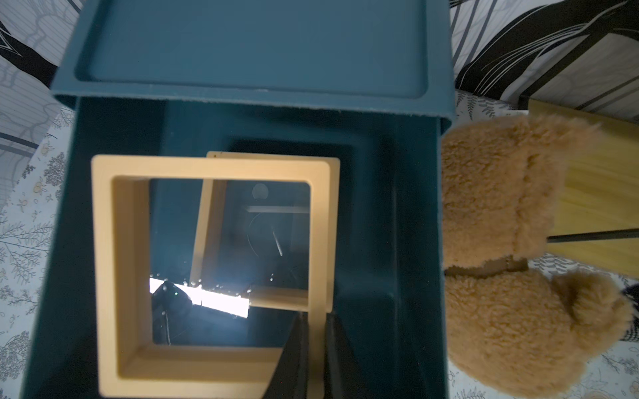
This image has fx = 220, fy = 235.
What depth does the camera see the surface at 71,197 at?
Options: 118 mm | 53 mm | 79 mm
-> 118 mm
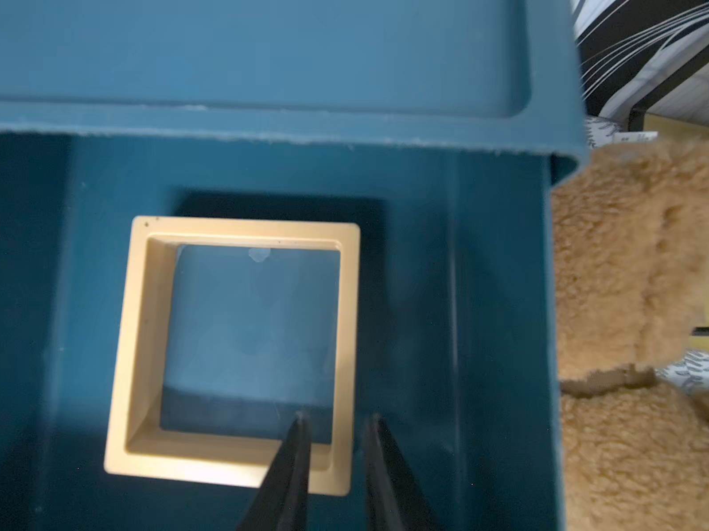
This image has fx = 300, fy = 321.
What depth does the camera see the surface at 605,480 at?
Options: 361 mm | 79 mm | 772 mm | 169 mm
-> 169 mm
